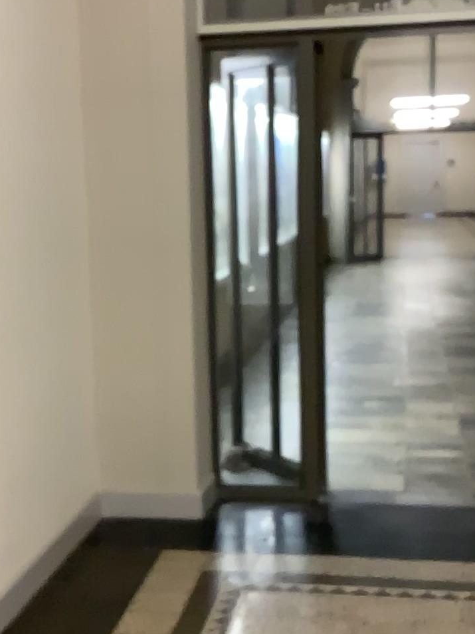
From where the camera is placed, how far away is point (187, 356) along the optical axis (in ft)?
15.3

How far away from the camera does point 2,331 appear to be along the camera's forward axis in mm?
3818

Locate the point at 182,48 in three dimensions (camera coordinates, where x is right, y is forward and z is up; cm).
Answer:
(-23, 450, 114)

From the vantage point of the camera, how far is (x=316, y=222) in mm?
4884

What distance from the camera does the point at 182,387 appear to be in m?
4.69

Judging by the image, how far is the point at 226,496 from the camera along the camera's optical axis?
4902mm

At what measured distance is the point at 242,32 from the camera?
475 cm

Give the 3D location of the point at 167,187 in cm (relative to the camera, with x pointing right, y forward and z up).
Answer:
(-30, 458, 56)

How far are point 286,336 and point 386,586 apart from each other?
1.39 m

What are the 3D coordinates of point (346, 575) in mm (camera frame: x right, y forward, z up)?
(410, 4053, -977)

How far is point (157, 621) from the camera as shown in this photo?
3695mm

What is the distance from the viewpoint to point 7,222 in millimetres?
3869

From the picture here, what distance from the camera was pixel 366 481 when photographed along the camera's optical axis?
4.90m
